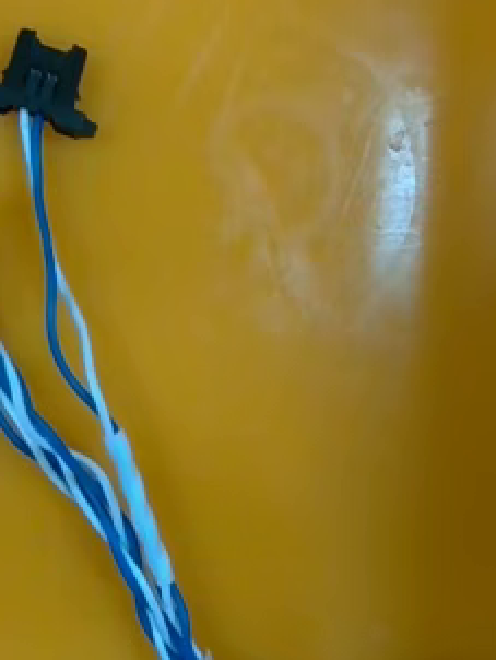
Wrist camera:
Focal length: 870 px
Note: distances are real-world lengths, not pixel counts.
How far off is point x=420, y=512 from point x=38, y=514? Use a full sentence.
In the real scene, point x=38, y=514 and point x=420, y=512 are separated by 5.2 centimeters, point to point.

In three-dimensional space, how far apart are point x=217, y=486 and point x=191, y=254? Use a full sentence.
A string stretched from point x=217, y=486 to point x=191, y=254 would measure 3.1 centimeters.

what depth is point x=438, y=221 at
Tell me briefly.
Along the camera's viewing axis, point x=438, y=221 is 12.0 centimeters out.

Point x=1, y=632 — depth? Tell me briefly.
Point x=1, y=632 lies at roughly 10.9 centimeters from the camera.

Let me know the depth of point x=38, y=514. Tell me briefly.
The depth of point x=38, y=514 is 10.9 centimeters.

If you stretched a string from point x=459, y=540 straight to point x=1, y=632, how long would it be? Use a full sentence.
Measured in 3D, the distance from point x=459, y=540 to point x=1, y=632 is 6.4 centimeters.

